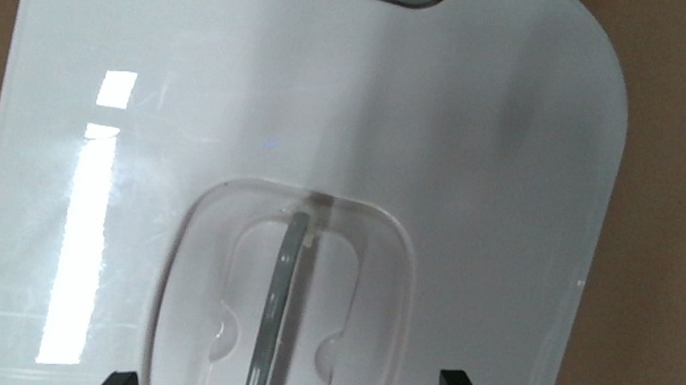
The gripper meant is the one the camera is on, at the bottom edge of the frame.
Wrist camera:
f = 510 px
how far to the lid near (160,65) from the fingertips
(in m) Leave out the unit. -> 0.14
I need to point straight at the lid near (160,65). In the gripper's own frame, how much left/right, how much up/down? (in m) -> left by 0.06, up by 0.11
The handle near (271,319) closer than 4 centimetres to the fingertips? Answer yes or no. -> No.
